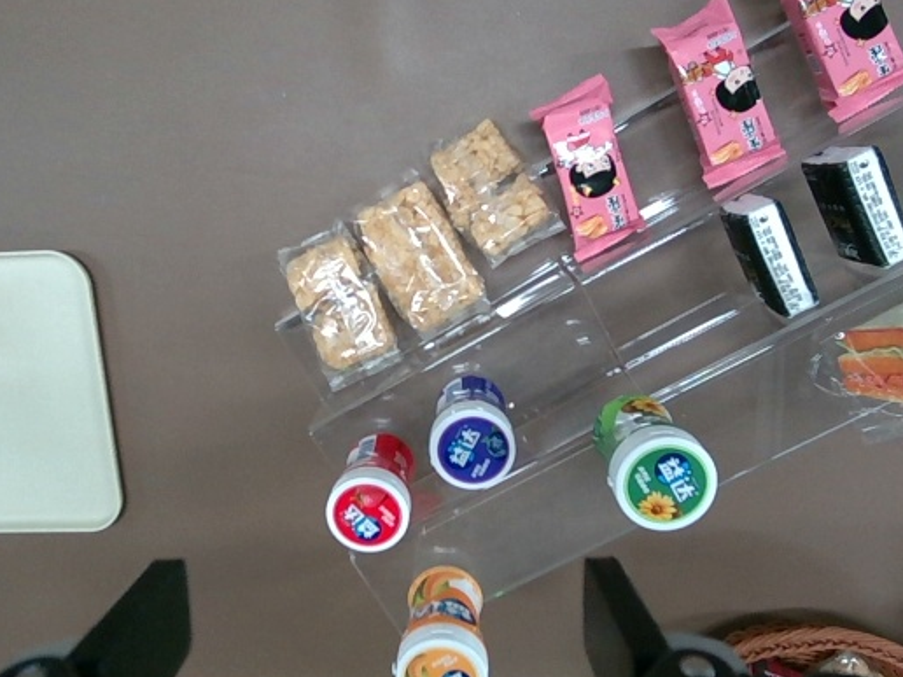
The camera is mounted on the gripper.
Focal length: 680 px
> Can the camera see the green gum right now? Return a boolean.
true
